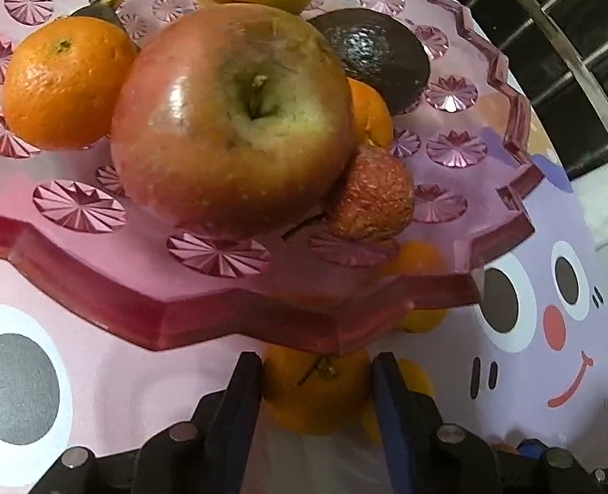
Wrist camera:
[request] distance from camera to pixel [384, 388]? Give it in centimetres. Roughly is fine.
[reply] That's 10 centimetres.
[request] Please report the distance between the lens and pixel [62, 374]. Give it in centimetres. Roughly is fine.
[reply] About 11 centimetres.
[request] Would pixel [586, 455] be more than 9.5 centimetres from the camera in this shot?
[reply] yes
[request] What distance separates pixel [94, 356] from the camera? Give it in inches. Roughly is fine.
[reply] It's 4 inches away.
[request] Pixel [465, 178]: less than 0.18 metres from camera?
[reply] yes
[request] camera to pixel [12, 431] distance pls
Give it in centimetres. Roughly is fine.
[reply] 9 centimetres, roughly.
